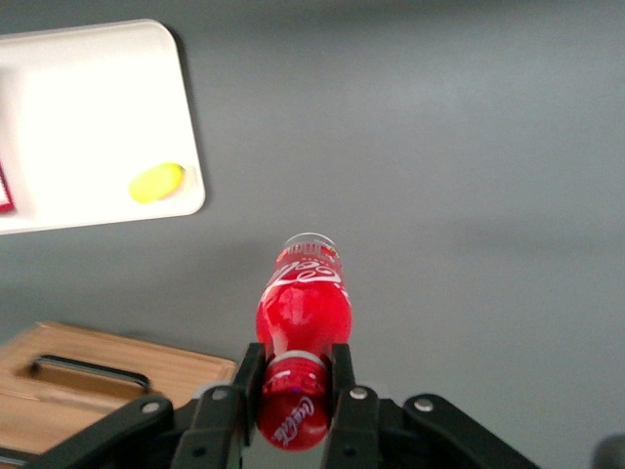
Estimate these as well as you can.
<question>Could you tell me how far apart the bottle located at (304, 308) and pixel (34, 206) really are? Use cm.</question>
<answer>58.3</answer>
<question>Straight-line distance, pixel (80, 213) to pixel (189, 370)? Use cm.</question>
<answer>29.8</answer>
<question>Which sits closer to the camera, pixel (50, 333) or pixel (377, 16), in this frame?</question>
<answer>pixel (377, 16)</answer>
